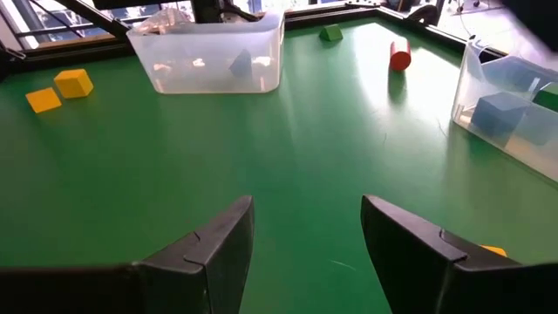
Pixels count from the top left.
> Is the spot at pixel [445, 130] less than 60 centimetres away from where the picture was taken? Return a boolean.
True
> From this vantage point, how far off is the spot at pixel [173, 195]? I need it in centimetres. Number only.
25.4
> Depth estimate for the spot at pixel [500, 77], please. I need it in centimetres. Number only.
33.6
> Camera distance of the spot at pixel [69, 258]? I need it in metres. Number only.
0.210
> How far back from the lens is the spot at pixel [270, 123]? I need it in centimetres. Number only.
33.5
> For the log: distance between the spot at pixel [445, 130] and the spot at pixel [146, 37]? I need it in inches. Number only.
14.4
